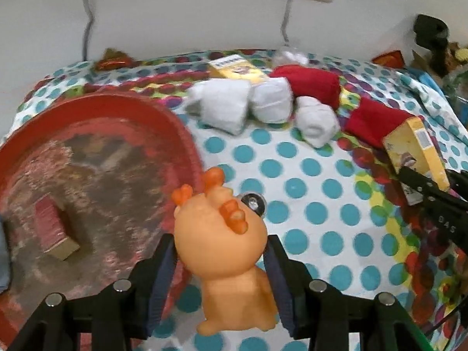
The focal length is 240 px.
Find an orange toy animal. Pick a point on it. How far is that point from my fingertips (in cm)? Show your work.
Where the fingertips would meet: at (219, 237), depth ~ 13.1 cm
Orange toy animal: at (220, 237), depth ~ 9.5 cm
Ahead = object depth - fingertip depth = 9.5 - 13.1 = -3.6 cm
Right of the fingertips ~ 0.0 cm
Down from the fingertips ~ -0.9 cm
Total distance = sqrt(ahead**2 + right**2 + down**2) = sqrt((-3.6)**2 + 0.0**2 + (-0.9)**2) = 3.7 cm
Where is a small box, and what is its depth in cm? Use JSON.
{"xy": [231, 67], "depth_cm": 31.3}
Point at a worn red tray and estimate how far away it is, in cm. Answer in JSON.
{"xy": [109, 157], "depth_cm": 26.6}
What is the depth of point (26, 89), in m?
0.404
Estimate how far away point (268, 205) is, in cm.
22.7
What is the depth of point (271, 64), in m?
0.371
